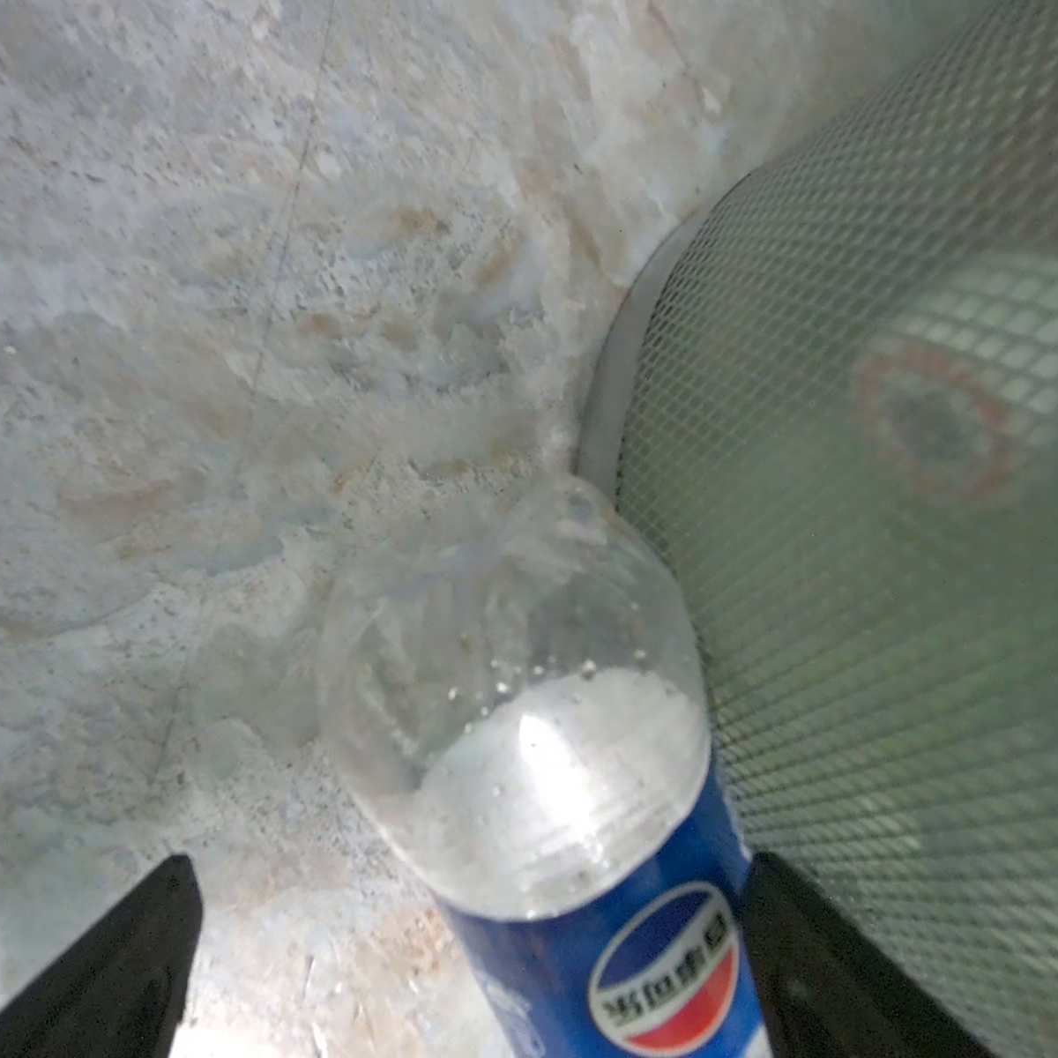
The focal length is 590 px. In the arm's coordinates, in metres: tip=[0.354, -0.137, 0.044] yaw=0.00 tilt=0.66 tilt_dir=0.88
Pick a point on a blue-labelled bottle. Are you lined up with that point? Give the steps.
Blue-labelled bottle: at (577, 802)
Spot straight below the gripper: (451, 888)
Error right in the image ~ 0.010 m
Error up in the image ~ 0.018 m
Image right, in the arm's axes = (cos(yaw), sin(yaw)) = (cos(0.00), sin(0.00)) = (1.000, 0.000)
Image up, in the arm's axes = (-sin(yaw), cos(yaw)) = (0.000, 1.000)
Move = error right * image right + error up * image up = 0.010 * (1.000, 0.000) + 0.018 * (0.000, 1.000) = (0.010, 0.018) m
New position = tip + move = (0.354, -0.137) + (0.010, 0.018) = (0.364, -0.119) m
Length of the move = sqrt(0.010**2 + 0.018**2) = 0.021 m
Lined up (within 0.02 m)? 0.021 >= 0.02, so no
